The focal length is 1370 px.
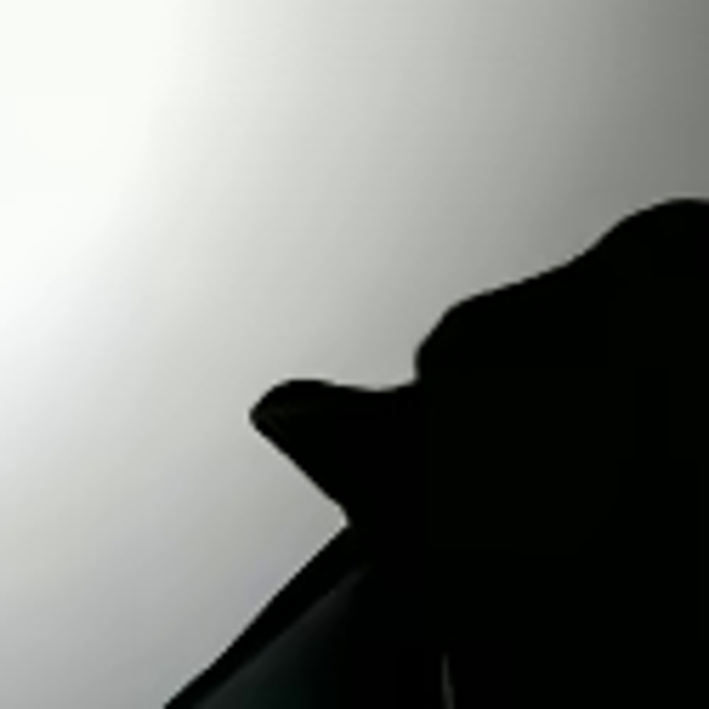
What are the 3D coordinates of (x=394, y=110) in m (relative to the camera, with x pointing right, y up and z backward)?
(0.006, 0.038, -0.213)

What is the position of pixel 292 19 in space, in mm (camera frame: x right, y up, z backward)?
(-9, 49, -201)

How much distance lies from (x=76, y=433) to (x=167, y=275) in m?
0.028

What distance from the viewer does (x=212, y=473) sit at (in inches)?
8.60

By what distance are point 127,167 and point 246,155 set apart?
0.060 ft

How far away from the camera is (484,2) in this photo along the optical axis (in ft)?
0.703

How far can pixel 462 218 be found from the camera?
0.224 meters

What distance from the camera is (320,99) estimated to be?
207 mm

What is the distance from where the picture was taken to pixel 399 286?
0.223 metres

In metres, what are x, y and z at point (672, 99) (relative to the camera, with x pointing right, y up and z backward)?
(0.055, 0.044, -0.236)

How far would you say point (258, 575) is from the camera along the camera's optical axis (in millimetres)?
228

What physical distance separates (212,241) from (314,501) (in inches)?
1.91

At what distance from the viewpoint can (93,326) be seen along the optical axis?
0.664 feet

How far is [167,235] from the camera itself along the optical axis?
7.99 inches

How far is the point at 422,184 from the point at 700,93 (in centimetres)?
5.6

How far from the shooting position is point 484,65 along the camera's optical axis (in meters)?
0.218
